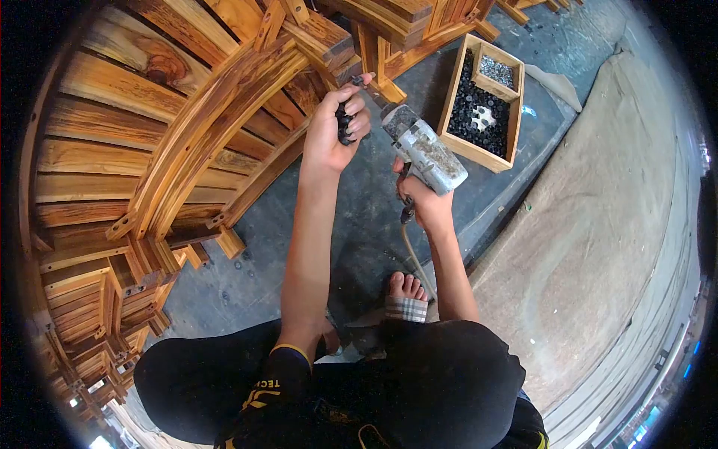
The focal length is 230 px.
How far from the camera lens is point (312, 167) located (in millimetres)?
283

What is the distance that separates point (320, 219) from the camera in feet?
1.02

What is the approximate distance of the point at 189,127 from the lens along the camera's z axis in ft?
0.74

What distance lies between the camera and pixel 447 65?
0.52 m

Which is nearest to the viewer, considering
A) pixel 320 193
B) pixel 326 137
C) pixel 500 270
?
pixel 326 137

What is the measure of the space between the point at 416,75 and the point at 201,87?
0.53 m

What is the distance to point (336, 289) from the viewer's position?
0.59 m

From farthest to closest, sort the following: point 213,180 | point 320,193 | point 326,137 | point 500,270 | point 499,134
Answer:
1. point 500,270
2. point 499,134
3. point 213,180
4. point 320,193
5. point 326,137

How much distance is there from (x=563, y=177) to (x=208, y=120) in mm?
874

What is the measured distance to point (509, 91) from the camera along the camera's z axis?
438mm

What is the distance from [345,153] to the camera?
0.29 metres

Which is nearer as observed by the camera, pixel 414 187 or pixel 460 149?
pixel 414 187

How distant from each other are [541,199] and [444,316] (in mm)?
453

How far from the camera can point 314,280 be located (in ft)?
1.06

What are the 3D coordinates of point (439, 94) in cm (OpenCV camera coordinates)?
(20.6, -36.4, 53.2)

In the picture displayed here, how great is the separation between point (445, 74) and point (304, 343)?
722 millimetres

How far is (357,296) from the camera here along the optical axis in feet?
1.91

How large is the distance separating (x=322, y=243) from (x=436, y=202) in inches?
6.54

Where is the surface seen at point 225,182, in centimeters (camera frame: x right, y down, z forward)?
(-33.0, -10.7, 47.0)

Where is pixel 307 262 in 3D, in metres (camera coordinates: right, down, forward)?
(-0.079, 0.049, 0.311)

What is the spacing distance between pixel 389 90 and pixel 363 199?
28.2cm

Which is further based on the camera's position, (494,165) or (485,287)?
(485,287)
